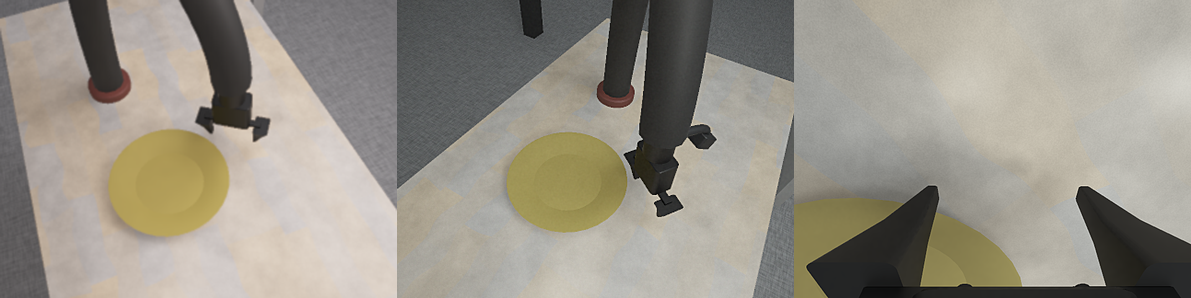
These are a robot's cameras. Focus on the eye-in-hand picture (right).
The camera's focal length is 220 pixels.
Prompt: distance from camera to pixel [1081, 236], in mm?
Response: 170 millimeters

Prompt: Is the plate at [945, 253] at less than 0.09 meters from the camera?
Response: No

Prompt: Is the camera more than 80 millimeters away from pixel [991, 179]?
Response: Yes

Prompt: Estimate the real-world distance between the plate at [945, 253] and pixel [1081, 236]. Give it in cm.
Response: 10.8 centimeters

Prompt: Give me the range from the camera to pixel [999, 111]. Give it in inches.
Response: 4.8 inches

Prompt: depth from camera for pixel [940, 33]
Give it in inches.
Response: 4.0 inches

